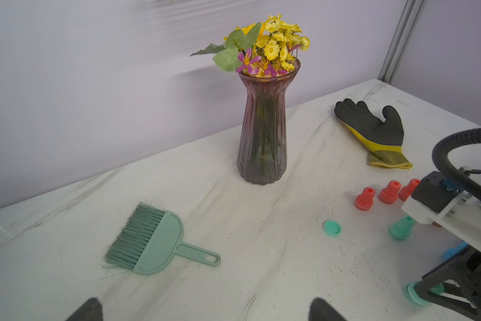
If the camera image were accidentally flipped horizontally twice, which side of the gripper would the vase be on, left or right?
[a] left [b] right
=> [b] right
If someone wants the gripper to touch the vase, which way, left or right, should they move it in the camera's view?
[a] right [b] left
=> [a] right
